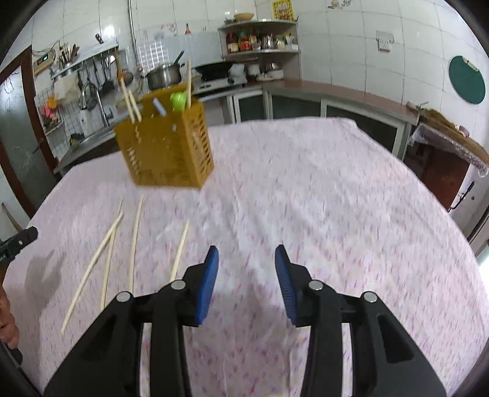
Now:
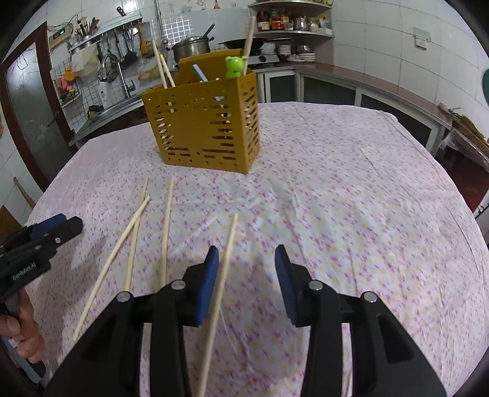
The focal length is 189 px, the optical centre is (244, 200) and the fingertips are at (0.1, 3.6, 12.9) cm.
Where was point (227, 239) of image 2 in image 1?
[179, 241]
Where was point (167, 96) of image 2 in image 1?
[132, 129]
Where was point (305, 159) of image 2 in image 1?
[251, 171]
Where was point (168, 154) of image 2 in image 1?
[138, 177]
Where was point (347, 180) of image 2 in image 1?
[287, 185]
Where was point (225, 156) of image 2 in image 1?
[181, 175]
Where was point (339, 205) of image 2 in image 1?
[276, 206]
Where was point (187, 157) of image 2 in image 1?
[152, 178]
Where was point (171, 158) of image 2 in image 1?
[141, 180]
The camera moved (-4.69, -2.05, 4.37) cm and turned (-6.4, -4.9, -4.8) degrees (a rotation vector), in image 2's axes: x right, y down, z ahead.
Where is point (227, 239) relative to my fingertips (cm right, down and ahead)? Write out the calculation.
Match in image 1: (179, 241)
Lens distortion: too large to triangulate
Depth by eye ≈ 19.0 cm
Right of the camera = (x - centre x) * depth / focal length = (227 - 244) * 19.0 / 189 = -1.7 cm
Down from the camera = (y - centre y) * depth / focal length = (239 - 200) * 19.0 / 189 = 3.9 cm
Offset = (right, down, depth) - fingertips = (-1.7, 3.9, 19.0) - (0.1, 3.6, 12.9) = (-1.8, 0.3, 6.1) cm
If I closed now, would that point be between the fingertips? no
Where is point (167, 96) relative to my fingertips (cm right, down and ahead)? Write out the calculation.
Match in image 1: (132, 129)
Lens distortion: too large to triangulate
Depth by eye ≈ 20.5 cm
Right of the camera ≈ -10.2 cm
Down from the camera ≈ -13.7 cm
Offset = (right, down, depth) - fingertips = (-10.2, -13.7, 20.5) - (0.1, 3.6, 12.9) = (-10.3, -17.3, 7.6) cm
If I closed now, would that point be between the fingertips? no
